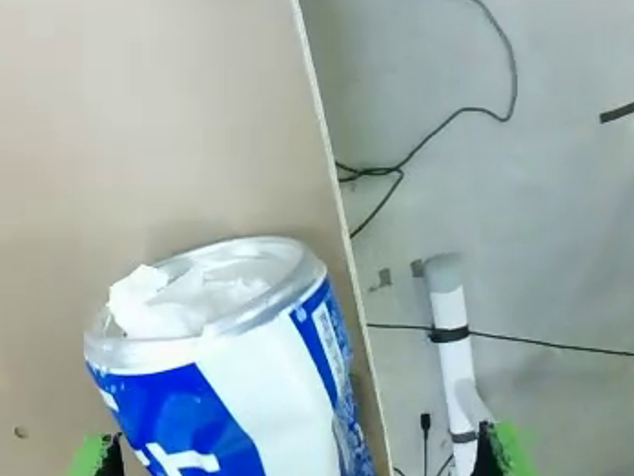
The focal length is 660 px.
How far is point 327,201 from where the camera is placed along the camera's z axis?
155mm

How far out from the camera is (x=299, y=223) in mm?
155

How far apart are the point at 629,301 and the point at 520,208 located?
0.33m

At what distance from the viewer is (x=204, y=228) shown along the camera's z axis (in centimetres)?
15.2

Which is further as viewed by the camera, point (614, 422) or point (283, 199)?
point (614, 422)

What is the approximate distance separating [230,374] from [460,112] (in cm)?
101.0

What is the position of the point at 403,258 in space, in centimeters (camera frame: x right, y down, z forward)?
(14.8, 3.4, 111.5)

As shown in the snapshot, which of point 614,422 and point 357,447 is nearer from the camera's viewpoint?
point 357,447

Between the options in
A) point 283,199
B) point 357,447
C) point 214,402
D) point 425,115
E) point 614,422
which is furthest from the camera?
point 614,422

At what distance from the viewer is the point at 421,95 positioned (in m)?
1.04

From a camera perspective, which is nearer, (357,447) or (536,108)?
(357,447)

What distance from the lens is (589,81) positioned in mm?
1075

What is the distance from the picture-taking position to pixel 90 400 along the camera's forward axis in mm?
160

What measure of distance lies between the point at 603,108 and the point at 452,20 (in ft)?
1.07

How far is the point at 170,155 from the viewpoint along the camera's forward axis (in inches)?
5.77

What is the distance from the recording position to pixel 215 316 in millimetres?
115

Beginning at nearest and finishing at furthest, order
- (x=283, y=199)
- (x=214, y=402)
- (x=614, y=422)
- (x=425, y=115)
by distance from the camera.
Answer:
(x=214, y=402) → (x=283, y=199) → (x=425, y=115) → (x=614, y=422)

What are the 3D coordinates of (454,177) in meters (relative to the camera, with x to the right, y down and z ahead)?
(0.232, -0.102, 1.089)

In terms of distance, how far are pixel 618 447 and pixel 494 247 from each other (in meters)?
0.61

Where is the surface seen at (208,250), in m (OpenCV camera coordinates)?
(-0.024, 0.003, 0.141)

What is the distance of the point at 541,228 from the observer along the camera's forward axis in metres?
1.14

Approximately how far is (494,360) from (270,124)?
3.725 ft

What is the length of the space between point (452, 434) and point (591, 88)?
68.2cm
